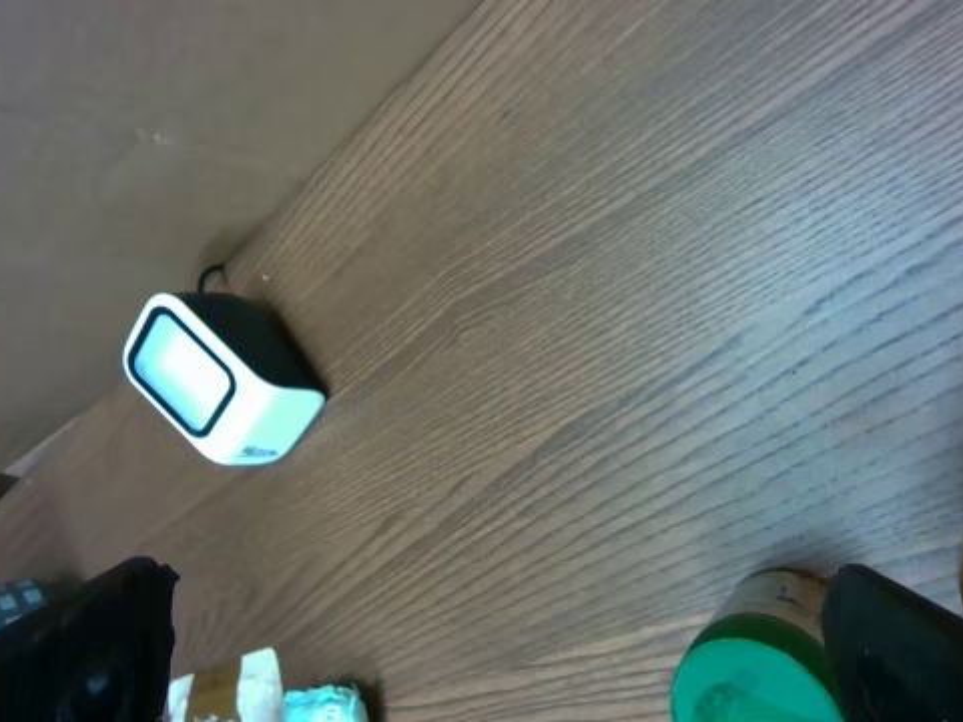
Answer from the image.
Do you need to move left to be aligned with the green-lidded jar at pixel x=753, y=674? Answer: no
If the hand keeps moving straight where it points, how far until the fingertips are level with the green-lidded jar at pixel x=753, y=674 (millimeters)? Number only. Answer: 101
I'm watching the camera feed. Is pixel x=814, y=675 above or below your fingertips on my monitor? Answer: below
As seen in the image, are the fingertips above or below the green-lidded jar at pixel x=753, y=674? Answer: above
